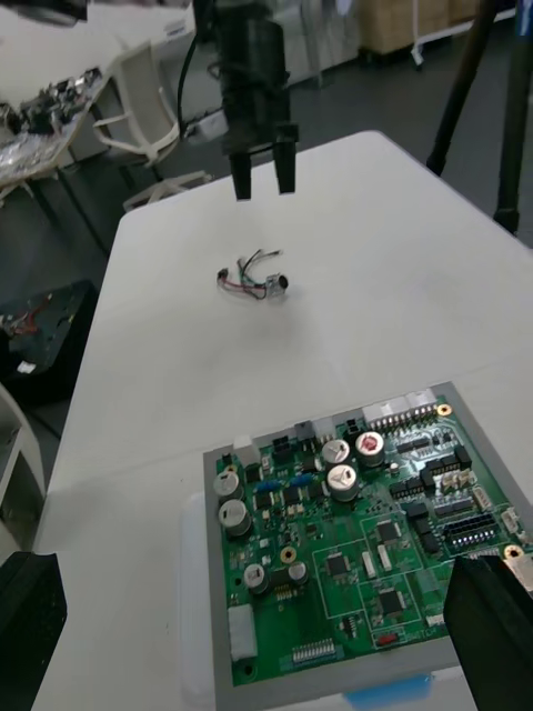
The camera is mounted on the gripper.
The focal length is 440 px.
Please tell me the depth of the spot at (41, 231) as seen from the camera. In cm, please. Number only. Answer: 352.2
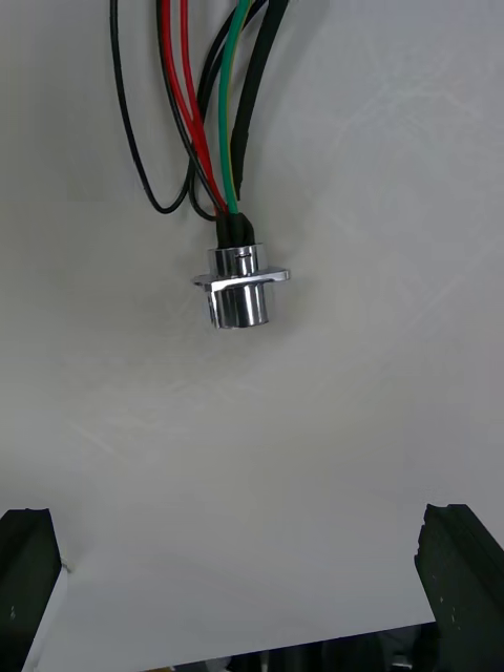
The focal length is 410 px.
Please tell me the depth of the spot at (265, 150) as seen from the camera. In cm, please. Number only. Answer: 13.9
